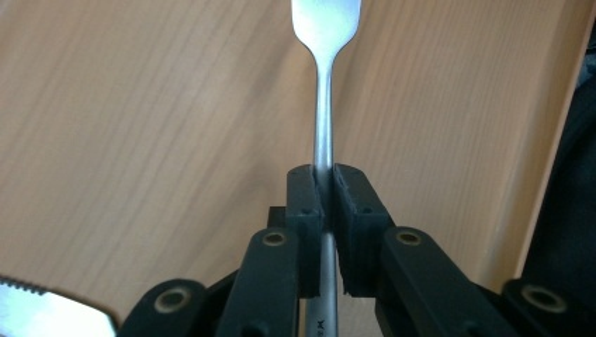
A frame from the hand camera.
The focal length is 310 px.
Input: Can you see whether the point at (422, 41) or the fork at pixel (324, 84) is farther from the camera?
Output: The point at (422, 41).
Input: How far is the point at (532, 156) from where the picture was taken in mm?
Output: 150 mm.
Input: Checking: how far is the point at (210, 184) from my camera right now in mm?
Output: 133 mm.
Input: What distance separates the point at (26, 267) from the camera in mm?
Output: 122 mm.
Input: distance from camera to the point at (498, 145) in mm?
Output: 150 mm.
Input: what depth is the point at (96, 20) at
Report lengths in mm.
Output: 136 mm.
